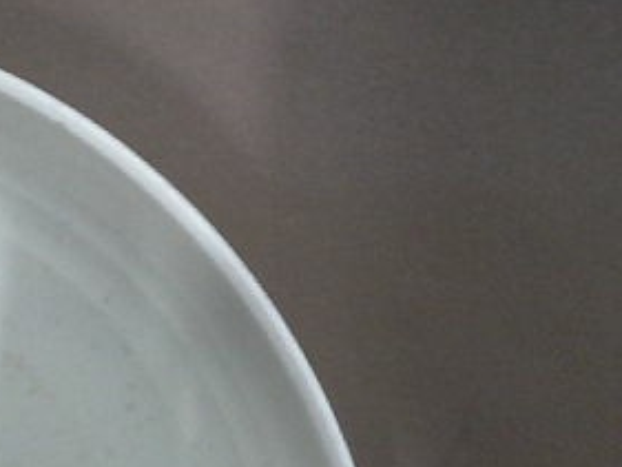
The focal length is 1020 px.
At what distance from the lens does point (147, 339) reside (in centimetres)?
17.5

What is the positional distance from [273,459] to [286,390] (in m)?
0.013

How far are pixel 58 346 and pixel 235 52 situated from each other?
60mm

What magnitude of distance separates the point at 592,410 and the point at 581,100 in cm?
5.2

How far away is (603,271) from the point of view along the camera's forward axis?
0.176 metres

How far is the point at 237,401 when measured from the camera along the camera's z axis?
0.169m

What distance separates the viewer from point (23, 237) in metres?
0.177

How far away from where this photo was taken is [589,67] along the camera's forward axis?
0.174m

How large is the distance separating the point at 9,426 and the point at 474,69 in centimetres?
10.2

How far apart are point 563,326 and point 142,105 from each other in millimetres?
82

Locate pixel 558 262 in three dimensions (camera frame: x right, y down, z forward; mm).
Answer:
(42, 5, 177)

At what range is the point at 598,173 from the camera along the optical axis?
0.175 m

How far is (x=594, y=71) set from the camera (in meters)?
0.174

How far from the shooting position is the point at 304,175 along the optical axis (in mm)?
179

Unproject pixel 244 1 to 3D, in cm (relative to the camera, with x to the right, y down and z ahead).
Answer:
(-1.2, -4.1, 17.8)

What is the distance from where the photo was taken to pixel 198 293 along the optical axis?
0.166 m

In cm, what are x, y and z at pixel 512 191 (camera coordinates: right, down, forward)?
(3.4, -0.7, 17.6)
